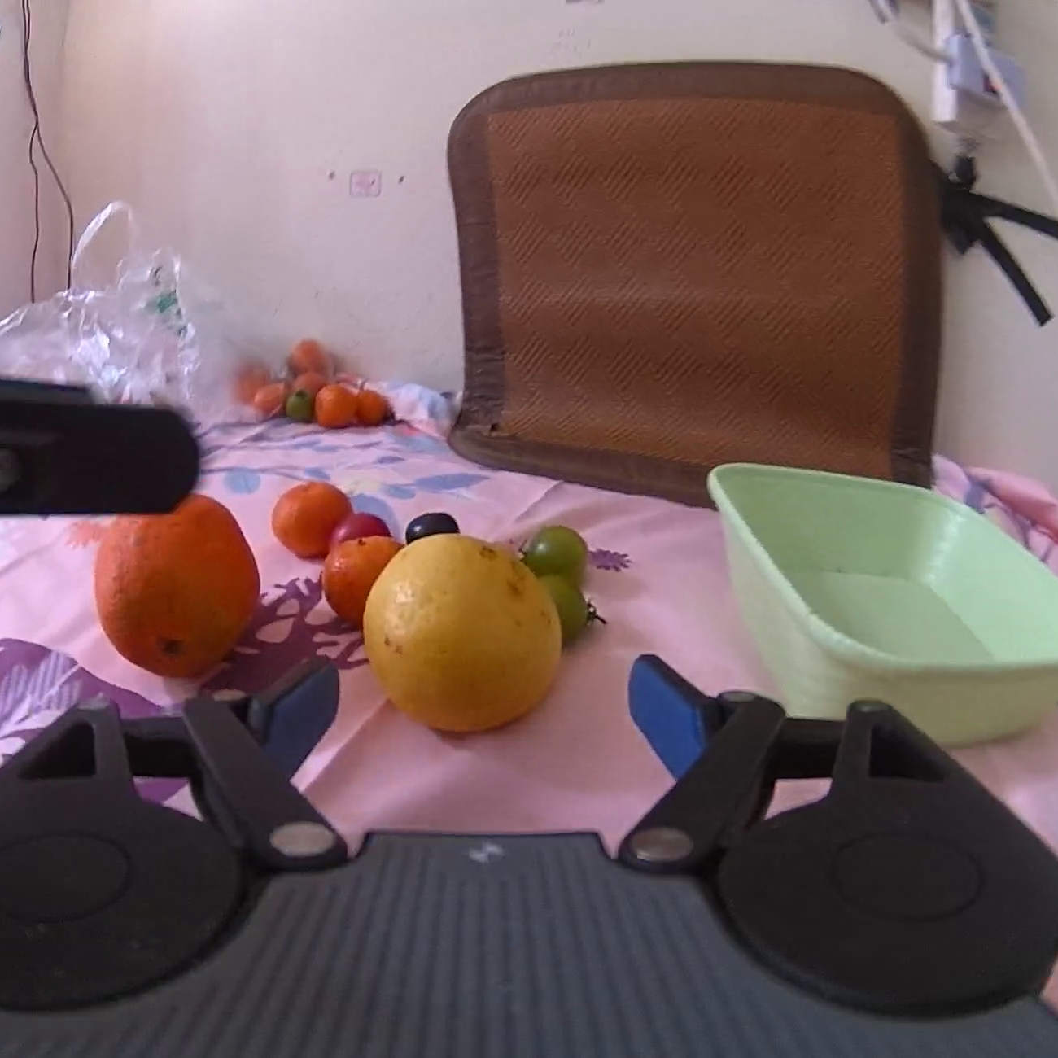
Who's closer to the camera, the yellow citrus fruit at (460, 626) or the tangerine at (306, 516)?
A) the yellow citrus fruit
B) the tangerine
A
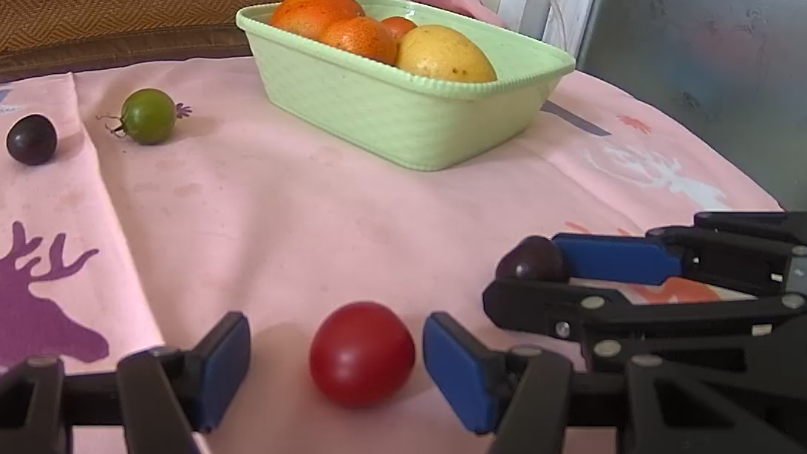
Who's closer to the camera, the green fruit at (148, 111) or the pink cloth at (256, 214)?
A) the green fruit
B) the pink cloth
B
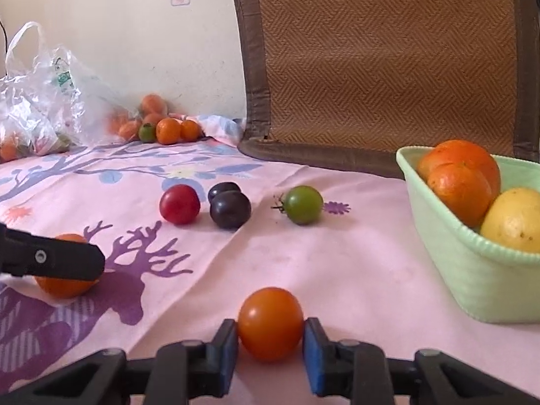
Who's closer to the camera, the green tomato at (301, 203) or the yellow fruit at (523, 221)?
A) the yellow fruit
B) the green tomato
A
